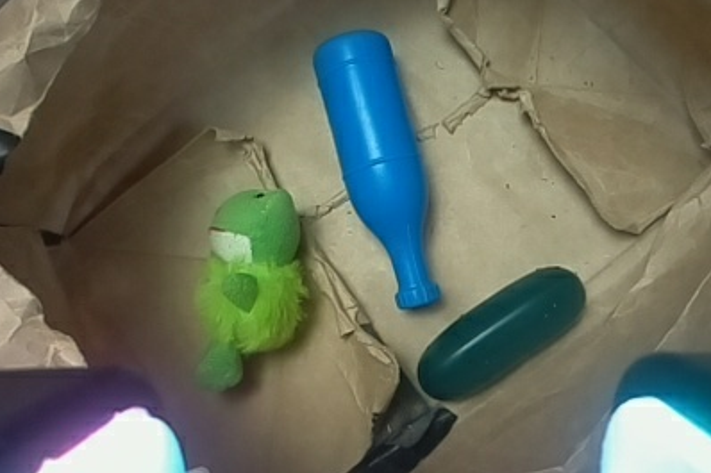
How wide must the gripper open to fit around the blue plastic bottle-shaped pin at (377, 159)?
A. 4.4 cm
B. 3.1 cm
B
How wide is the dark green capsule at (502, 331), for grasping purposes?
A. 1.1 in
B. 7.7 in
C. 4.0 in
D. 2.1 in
A
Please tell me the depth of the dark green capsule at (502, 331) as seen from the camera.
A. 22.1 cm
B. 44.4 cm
A
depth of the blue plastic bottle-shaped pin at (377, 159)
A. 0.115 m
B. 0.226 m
B
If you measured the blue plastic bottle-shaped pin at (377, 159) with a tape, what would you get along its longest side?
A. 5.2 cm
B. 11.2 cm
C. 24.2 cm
B
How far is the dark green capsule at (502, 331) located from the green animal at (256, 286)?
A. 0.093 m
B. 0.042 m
A
